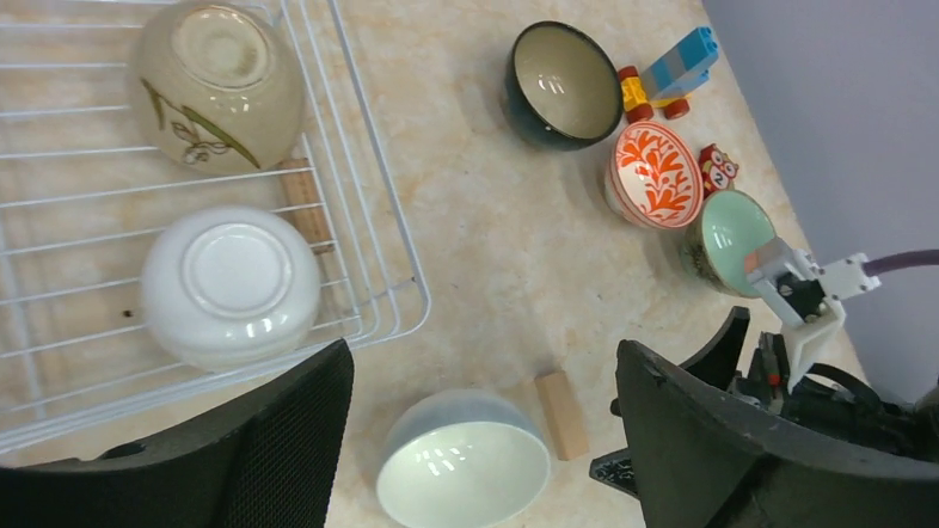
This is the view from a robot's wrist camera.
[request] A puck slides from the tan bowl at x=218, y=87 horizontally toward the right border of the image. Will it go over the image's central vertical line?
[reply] Yes.
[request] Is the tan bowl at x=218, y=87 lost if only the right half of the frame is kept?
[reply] Yes.
